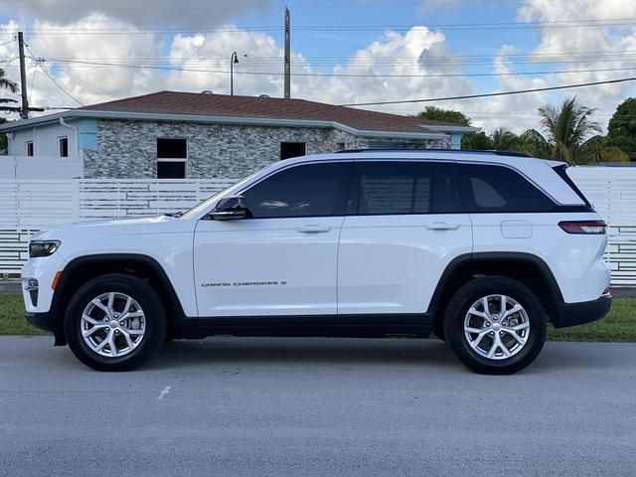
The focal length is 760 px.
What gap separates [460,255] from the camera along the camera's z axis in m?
6.77

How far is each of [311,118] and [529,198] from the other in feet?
53.1

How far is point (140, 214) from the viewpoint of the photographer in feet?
44.8

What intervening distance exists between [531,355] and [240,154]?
1570cm

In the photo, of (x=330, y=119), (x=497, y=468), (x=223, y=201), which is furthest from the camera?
(x=330, y=119)

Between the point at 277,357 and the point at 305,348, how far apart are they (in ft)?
1.85

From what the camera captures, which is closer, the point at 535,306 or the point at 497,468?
the point at 497,468

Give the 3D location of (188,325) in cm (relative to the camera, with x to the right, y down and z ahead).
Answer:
(-116, 78, 685)

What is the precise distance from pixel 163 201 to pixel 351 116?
11.9 metres

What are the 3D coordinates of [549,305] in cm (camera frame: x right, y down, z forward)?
(213, 62, 704)

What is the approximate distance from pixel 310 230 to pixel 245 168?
15171 millimetres

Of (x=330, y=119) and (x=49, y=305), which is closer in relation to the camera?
(x=49, y=305)

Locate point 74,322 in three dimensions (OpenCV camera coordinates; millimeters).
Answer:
(-2168, 746, 6781)

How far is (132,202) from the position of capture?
538 inches

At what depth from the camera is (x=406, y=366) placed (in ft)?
24.3

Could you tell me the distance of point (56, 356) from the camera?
304 inches

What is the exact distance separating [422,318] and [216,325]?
1.85 m

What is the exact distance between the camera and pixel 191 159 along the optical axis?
832 inches

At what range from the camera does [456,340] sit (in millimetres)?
6840

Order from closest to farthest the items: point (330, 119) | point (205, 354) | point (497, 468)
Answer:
point (497, 468), point (205, 354), point (330, 119)

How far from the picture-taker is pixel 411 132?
22844 mm

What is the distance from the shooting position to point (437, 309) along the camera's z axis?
6969 millimetres

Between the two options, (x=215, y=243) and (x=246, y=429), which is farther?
(x=215, y=243)
